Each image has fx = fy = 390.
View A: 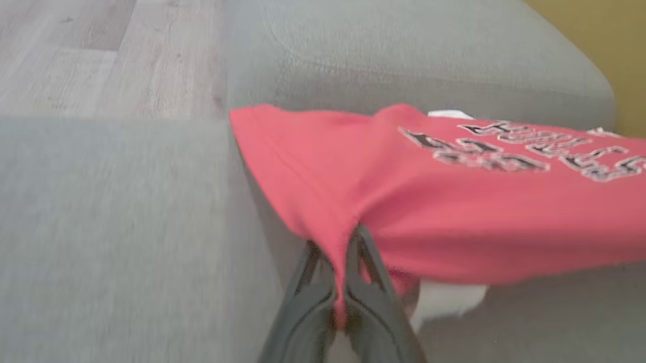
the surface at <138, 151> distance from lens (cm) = 23.5
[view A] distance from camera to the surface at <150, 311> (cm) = 16.0
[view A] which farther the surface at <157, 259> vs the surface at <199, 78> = surface at <199, 78>
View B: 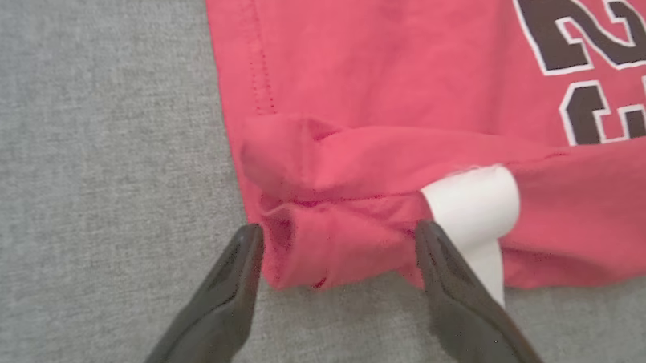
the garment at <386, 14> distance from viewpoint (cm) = 15.5
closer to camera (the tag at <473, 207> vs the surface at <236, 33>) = tag at <473, 207>
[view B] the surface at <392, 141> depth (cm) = 12.1
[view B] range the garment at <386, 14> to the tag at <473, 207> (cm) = 8.9
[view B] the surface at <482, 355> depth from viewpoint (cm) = 6.8
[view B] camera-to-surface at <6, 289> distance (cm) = 10.8
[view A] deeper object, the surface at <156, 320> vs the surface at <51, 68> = surface at <51, 68>
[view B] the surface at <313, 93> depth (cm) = 13.7
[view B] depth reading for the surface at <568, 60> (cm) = 17.0
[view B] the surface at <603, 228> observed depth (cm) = 13.4
